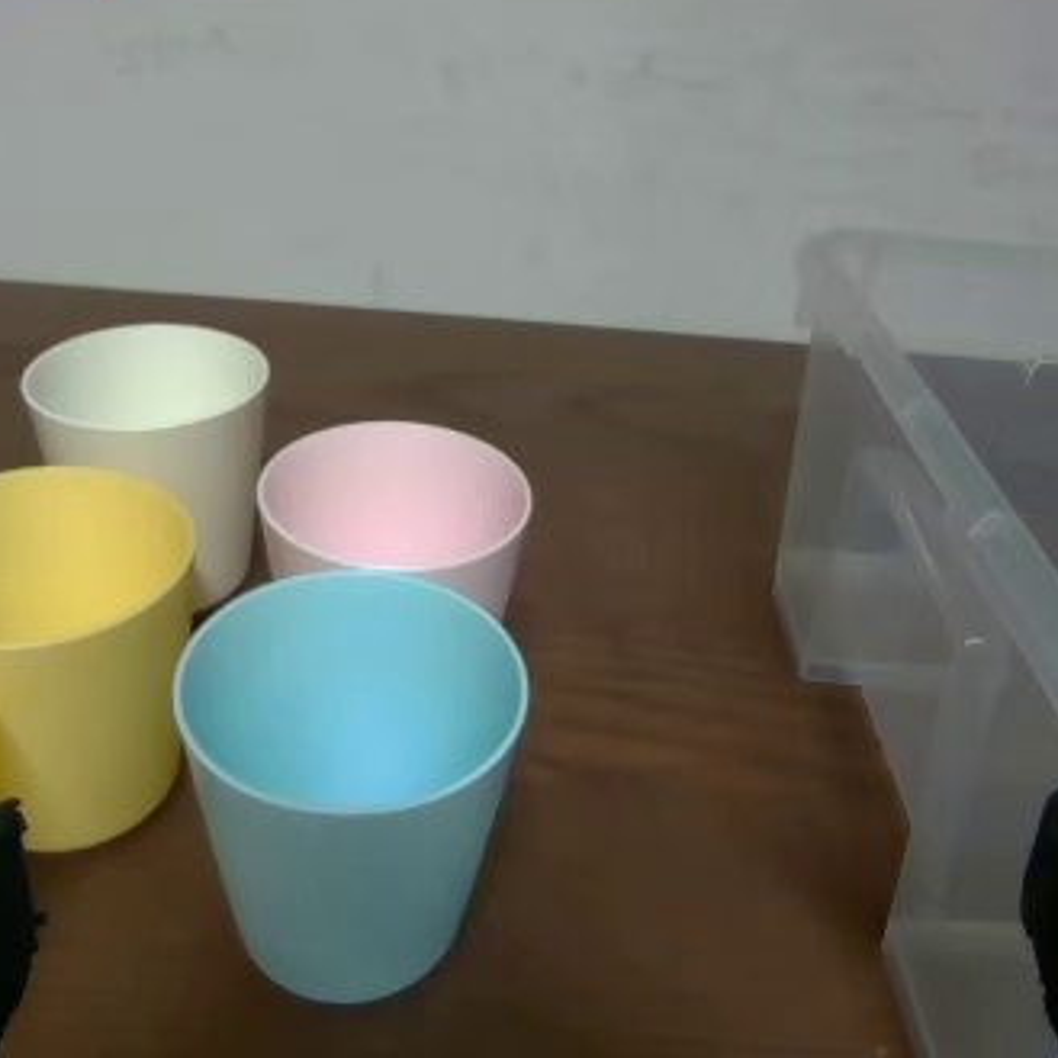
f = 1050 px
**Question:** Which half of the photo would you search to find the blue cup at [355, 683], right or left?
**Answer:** left

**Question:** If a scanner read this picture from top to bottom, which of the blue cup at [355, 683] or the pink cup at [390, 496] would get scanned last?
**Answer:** the blue cup

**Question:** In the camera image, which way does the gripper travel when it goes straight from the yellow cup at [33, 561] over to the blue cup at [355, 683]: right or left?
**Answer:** right

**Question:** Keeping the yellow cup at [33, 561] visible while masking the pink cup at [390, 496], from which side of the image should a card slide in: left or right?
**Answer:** right

